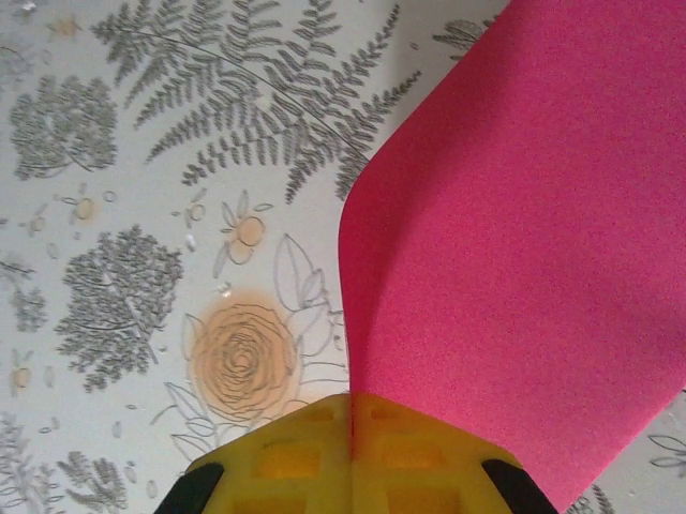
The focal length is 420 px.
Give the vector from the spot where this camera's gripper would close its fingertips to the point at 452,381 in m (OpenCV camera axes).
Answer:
(0.026, -0.003, 0.014)

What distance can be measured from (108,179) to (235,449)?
14.7cm

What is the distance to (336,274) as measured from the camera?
0.439 feet

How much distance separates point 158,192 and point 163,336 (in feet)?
0.184

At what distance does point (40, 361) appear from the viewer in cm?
16.6

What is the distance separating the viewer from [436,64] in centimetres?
13.7

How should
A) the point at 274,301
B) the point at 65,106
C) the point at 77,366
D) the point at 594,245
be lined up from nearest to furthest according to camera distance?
the point at 594,245, the point at 274,301, the point at 77,366, the point at 65,106

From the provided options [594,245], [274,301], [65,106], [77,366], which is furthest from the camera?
[65,106]

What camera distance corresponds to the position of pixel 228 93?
0.529ft

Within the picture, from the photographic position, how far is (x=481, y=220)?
0.111 meters

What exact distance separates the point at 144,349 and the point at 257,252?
5.6cm

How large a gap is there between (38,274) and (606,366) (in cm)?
20.8

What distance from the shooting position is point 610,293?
0.325ft

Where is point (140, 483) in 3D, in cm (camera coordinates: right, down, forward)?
(-7.0, 7.8, 14.2)

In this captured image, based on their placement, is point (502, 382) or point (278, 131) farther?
point (278, 131)

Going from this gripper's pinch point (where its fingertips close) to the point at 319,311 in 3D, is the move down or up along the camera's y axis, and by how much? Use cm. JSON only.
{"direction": "up", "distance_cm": 1.8}

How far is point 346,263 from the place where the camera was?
5.08 inches

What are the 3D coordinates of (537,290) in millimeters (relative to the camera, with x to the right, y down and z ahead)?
(48, 8, 104)

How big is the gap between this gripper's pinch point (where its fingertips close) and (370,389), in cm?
2.2

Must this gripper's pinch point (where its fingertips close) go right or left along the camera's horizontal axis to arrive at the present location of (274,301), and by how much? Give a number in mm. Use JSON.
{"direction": "left", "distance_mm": 25}

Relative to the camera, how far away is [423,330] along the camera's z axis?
112 millimetres

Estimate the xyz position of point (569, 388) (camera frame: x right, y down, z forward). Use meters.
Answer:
(0.054, 0.032, 0.099)

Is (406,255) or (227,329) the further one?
(227,329)

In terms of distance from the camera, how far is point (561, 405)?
0.327ft

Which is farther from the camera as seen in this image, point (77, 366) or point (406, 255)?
point (77, 366)

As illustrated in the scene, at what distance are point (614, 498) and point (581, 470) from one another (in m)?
0.011

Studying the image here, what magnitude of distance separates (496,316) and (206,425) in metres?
0.099
